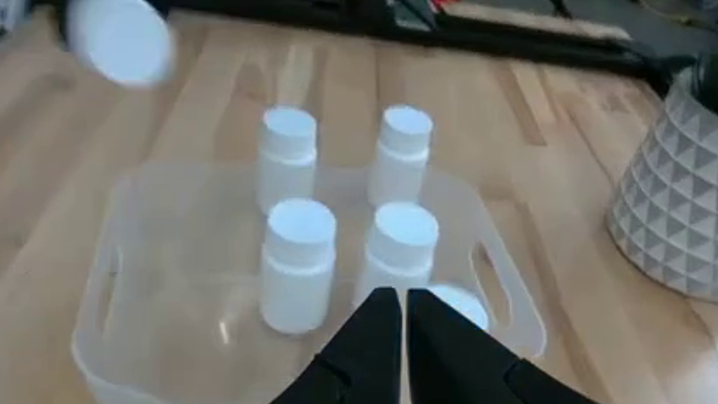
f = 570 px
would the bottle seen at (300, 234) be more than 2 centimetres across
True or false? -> True.
